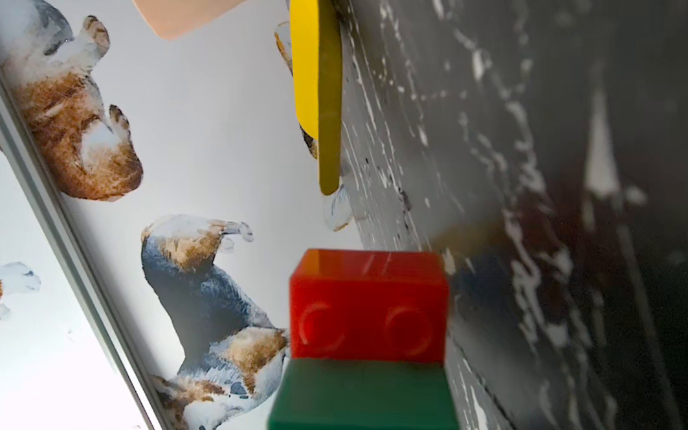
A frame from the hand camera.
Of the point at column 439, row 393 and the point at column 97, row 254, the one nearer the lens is the point at column 439, row 393.
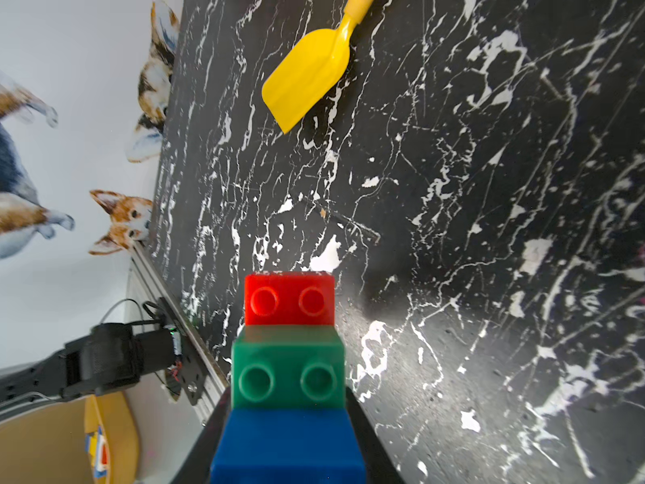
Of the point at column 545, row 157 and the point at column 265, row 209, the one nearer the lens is the point at column 545, row 157.
